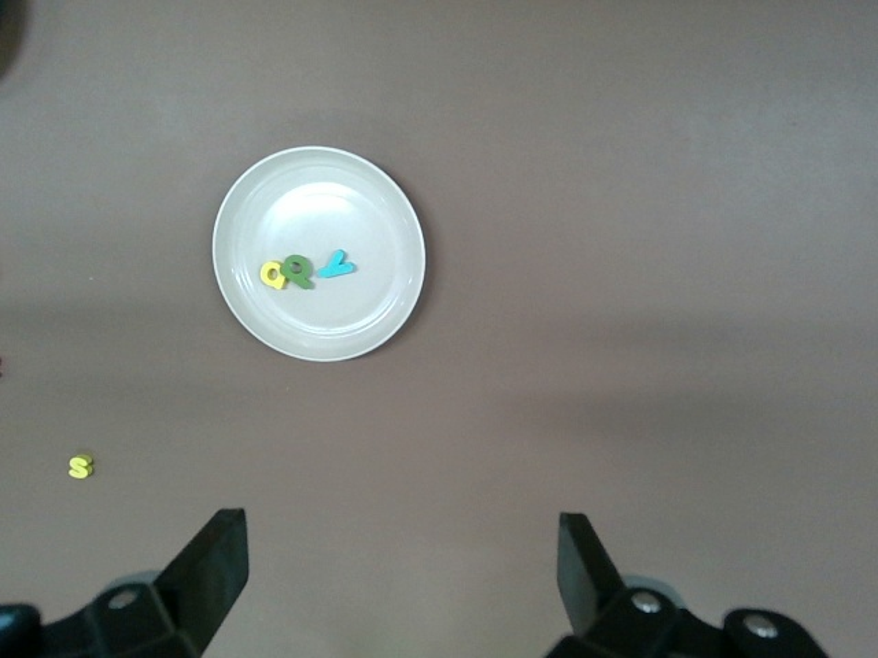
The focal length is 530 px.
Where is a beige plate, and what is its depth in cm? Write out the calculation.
Pixel: (320, 206)
Edges: (319, 147), (319, 361)
Size in pixels = 361 - 147 = 214 px
True size: about 20.0 cm
Distance from the camera = focal length * true size / size in pixels = 530 * 20.0 / 214 = 49.5 cm
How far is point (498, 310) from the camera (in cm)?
52.2
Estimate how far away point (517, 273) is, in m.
0.513
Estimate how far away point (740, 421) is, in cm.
54.0
